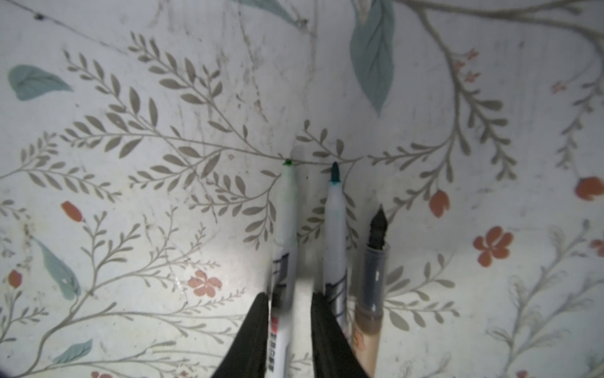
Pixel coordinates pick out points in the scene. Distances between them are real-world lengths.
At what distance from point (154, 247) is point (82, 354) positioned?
80 mm

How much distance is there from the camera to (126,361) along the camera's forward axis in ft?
0.371

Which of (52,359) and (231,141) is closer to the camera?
(231,141)

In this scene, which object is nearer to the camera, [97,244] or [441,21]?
[441,21]

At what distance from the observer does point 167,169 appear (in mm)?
86

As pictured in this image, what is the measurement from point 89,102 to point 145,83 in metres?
0.023

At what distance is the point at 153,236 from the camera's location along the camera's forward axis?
0.093 metres

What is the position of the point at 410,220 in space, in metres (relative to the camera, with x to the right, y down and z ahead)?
(0.049, 0.014, 0.088)

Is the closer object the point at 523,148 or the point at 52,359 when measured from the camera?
the point at 523,148

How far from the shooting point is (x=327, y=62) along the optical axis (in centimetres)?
7.4

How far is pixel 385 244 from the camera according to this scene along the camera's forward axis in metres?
0.087

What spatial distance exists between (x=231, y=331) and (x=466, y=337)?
0.115 m

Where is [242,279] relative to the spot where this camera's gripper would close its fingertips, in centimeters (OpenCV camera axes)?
(-2.2, -0.9, 0.3)

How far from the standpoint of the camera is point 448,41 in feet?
0.234

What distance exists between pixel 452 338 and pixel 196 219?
0.434 feet

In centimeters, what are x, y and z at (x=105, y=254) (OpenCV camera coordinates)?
(-8.5, 3.0, 9.7)

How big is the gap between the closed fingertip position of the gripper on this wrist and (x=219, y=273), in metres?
0.034

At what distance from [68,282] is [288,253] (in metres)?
0.108

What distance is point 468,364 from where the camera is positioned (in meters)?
0.106

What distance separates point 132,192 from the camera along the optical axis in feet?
0.290

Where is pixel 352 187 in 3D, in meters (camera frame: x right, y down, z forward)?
(0.024, 0.001, 0.085)

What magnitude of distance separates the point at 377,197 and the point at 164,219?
0.090m

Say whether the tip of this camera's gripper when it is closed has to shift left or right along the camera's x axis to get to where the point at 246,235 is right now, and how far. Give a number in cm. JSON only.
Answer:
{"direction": "left", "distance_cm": 1.8}

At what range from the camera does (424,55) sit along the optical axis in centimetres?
7.3

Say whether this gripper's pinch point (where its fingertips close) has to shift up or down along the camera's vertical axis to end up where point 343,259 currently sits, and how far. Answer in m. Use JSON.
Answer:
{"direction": "up", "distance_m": 0.022}
